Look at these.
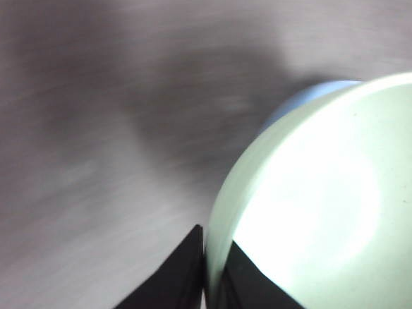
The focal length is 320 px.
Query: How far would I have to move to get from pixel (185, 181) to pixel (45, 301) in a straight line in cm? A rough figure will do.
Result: The distance is about 12 cm.
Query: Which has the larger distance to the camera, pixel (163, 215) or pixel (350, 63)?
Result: Pixel (350, 63) is further away.
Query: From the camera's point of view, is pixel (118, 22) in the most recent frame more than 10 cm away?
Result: yes
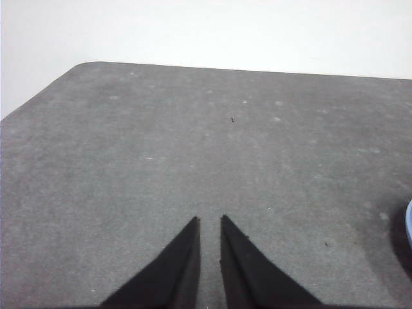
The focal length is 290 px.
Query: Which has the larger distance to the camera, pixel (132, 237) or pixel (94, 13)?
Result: Pixel (94, 13) is further away.
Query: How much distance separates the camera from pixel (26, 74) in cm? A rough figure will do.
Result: I'd say 71 cm.
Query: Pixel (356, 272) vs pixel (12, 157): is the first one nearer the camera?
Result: yes
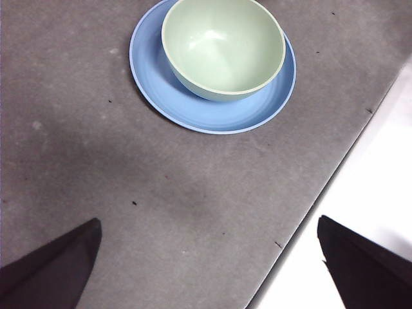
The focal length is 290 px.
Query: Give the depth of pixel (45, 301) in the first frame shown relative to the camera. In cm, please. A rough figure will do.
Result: About 20 cm.
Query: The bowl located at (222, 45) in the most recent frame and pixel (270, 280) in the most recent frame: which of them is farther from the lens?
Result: The bowl located at (222, 45) in the most recent frame is further.
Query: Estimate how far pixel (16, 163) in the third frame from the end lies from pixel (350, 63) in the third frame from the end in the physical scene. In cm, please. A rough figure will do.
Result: Just about 28 cm.
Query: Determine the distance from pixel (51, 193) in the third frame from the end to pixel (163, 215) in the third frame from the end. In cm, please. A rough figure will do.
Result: Around 8 cm, point to point.
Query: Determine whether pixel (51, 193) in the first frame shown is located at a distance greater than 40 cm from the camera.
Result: no
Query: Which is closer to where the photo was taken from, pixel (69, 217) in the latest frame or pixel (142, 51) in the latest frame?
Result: The nearer one is pixel (69, 217) in the latest frame.
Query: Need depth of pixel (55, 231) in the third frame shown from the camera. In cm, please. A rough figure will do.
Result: Approximately 29 cm.
